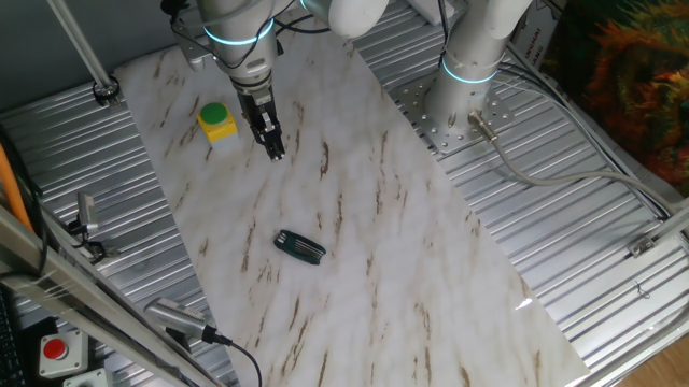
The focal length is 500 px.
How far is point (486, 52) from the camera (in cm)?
101.2
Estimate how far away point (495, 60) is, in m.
1.051
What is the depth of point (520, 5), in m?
0.925
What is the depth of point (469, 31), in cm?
98.7
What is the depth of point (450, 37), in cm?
104.8
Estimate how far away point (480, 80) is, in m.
1.089
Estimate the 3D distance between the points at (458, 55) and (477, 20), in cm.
10.0
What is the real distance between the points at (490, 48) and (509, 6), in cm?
11.3
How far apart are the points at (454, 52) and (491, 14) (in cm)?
14.3
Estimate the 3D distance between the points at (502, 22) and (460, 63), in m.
0.141
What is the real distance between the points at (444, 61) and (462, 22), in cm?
12.2
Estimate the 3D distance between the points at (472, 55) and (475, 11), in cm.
10.3
